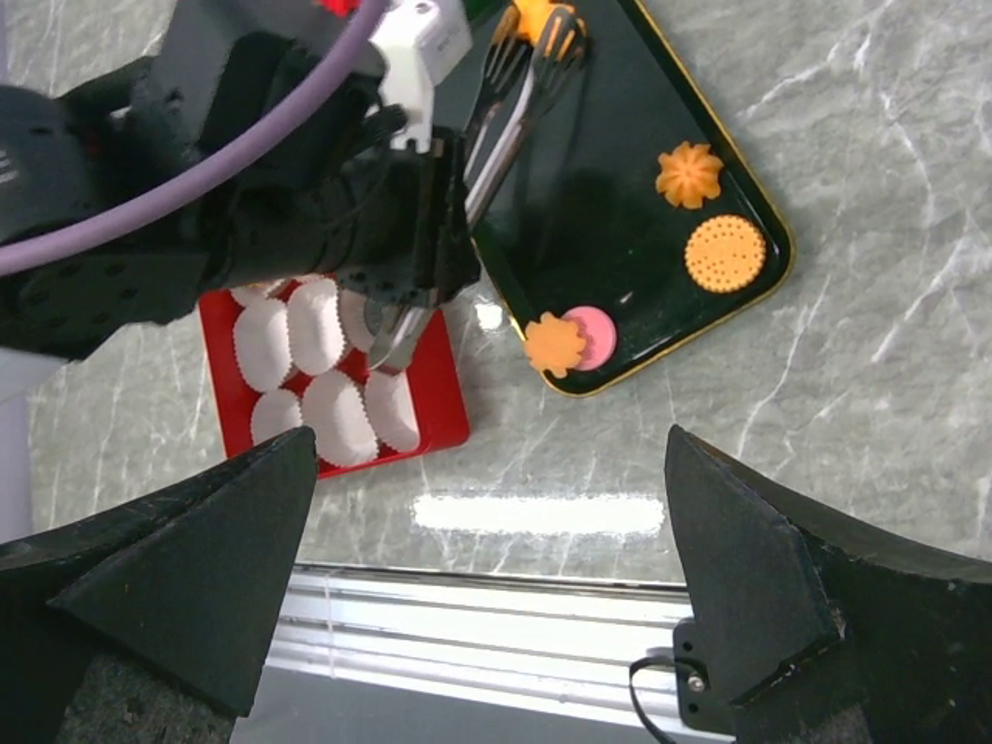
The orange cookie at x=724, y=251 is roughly 5 cm across.
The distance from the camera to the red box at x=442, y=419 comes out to 45 cm.
